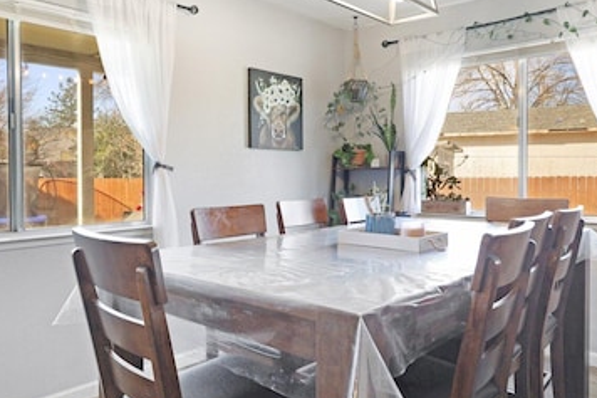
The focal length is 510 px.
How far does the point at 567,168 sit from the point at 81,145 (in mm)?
3094

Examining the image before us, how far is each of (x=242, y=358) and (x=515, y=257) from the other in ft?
2.72

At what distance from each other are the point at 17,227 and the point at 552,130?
133 inches

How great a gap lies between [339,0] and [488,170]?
224cm

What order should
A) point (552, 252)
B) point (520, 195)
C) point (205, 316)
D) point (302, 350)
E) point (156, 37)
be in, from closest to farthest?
1. point (302, 350)
2. point (205, 316)
3. point (552, 252)
4. point (156, 37)
5. point (520, 195)

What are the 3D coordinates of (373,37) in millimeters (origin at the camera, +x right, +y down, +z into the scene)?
(621, -1362, 4287)

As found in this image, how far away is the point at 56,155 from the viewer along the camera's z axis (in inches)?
104

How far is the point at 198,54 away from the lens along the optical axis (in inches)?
127

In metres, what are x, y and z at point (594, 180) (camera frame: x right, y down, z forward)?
(1.91, -0.12, 3.39)

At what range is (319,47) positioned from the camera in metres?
4.19

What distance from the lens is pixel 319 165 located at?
169 inches

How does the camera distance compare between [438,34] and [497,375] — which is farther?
[438,34]

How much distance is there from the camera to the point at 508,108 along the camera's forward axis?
372 centimetres

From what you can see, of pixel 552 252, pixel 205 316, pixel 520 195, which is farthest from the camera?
pixel 520 195

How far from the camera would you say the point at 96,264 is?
1207 millimetres

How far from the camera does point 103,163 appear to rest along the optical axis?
112 inches

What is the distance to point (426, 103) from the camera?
3878mm

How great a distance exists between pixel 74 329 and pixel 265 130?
186 centimetres

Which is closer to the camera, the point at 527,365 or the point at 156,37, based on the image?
the point at 527,365

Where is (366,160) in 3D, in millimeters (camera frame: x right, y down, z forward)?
(540, -316, 4120)

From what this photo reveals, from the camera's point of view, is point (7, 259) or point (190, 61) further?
point (190, 61)

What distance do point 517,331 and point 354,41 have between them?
10.6 ft

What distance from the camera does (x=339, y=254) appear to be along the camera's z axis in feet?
6.16
